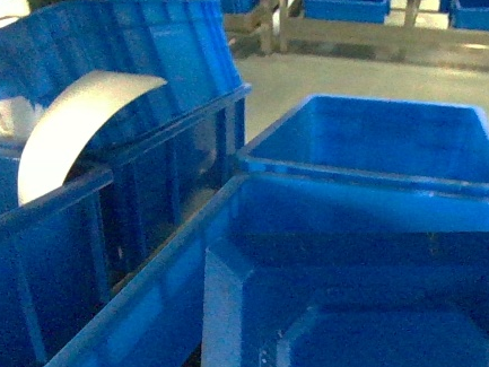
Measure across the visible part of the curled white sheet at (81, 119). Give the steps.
Real span ~ 16.5 cm
Edges: (17, 183), (128, 73)
Span in the image = sqrt((128 - 17)**2 + (183 - 73)**2) = 156 px
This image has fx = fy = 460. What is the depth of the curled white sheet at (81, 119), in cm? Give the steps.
Depth = focal length * real span / span in the image = 460 * 16.5 / 156 = 48.7 cm
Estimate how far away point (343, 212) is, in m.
0.490
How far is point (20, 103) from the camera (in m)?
0.546
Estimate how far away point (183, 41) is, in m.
0.689
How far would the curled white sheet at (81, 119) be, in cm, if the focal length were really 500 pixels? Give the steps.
Depth = focal length * real span / span in the image = 500 * 16.5 / 156 = 52.9 cm
